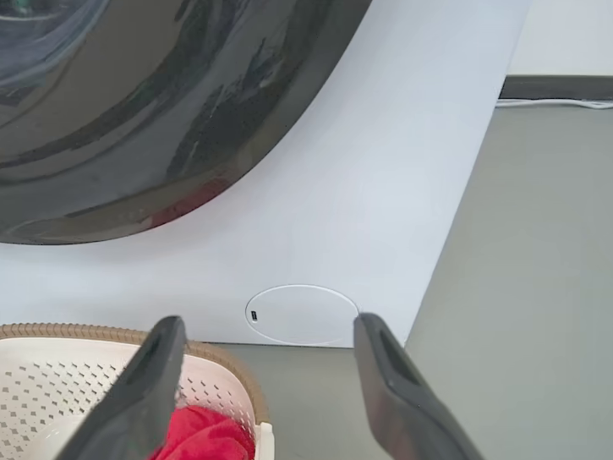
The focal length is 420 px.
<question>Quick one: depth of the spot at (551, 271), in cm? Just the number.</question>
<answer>52.9</answer>
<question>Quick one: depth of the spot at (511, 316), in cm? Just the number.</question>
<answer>48.5</answer>
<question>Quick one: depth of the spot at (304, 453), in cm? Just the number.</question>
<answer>38.5</answer>
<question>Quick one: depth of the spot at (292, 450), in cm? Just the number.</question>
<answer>38.8</answer>
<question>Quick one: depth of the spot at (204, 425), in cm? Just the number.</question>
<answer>32.4</answer>
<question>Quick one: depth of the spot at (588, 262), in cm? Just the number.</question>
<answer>53.4</answer>
